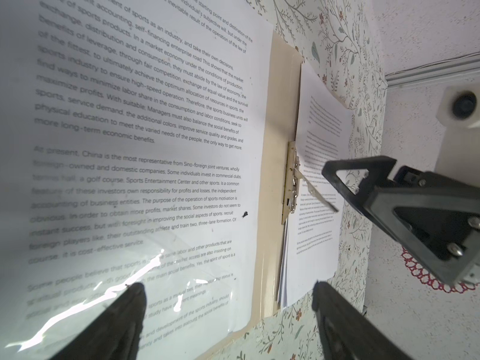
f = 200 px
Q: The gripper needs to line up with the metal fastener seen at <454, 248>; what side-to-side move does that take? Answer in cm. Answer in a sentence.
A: The left-right offset of the metal fastener seen at <454, 248> with respect to the end effector is 16 cm to the right.
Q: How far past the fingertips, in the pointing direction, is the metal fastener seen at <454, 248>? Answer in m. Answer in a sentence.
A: The forward offset of the metal fastener seen at <454, 248> from the gripper's fingertips along the gripper's pointing direction is 0.04 m.
